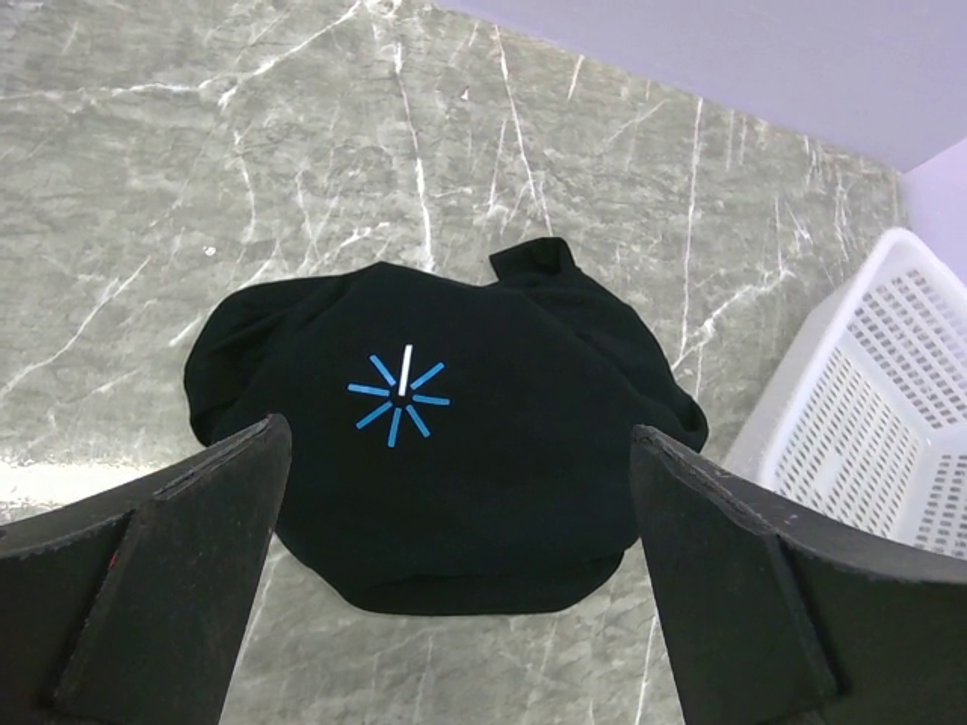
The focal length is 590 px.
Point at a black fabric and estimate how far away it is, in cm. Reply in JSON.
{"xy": [502, 512], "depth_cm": 31.8}
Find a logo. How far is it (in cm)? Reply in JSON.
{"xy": [404, 388], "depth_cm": 30.6}
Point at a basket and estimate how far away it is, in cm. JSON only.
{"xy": [854, 431], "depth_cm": 56.7}
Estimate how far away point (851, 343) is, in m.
0.586
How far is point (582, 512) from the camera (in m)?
0.332
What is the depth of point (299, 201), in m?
0.406
